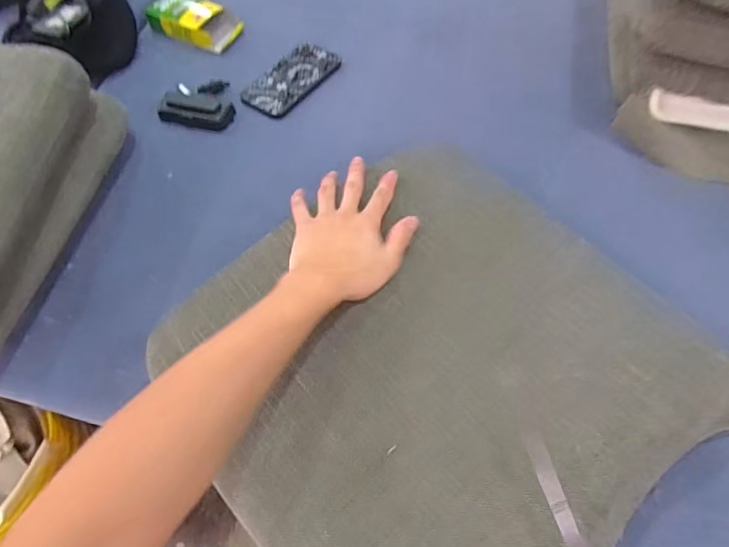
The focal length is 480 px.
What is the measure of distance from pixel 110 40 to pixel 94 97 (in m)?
0.215

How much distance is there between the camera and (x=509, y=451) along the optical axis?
408 millimetres

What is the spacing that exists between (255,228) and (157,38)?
42.8 centimetres

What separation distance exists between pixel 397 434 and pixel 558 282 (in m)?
0.227

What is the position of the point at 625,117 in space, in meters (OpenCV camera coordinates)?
(0.336, -0.201, 0.639)

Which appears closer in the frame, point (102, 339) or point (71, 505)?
point (71, 505)

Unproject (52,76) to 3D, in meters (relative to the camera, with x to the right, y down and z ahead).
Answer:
(-0.349, -0.220, 0.524)

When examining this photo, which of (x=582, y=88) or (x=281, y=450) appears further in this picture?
(x=582, y=88)

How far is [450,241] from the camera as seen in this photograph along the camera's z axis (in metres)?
0.511

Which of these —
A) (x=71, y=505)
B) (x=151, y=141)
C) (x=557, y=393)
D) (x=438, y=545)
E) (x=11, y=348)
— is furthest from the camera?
(x=151, y=141)

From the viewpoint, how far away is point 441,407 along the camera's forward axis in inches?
16.92

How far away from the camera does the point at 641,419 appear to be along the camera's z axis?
42.7 cm

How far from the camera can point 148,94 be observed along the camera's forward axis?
0.717 m

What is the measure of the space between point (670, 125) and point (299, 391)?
1.823ft

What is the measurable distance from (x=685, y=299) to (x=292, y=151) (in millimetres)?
516

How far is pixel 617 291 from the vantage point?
1.622ft

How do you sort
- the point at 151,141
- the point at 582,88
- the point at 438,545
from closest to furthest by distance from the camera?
the point at 438,545 → the point at 151,141 → the point at 582,88

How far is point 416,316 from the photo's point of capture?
468mm

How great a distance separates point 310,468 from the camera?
403mm

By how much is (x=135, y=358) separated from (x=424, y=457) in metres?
0.325

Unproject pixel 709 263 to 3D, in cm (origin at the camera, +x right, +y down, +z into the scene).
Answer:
(40.3, -1.2, 58.3)

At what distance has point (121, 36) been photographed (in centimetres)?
75.7

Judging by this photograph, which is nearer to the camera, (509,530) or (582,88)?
(509,530)
